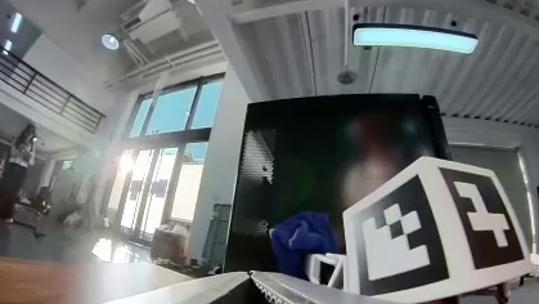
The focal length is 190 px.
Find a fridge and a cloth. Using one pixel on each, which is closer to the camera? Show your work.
Fridge: at (335, 169), depth ≈ 30.1 cm
Cloth: at (301, 235), depth ≈ 22.8 cm
Depths: 22.8 < 30.1
Closer: cloth
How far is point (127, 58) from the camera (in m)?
5.285
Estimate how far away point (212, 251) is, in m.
3.004
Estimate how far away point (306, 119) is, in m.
0.346
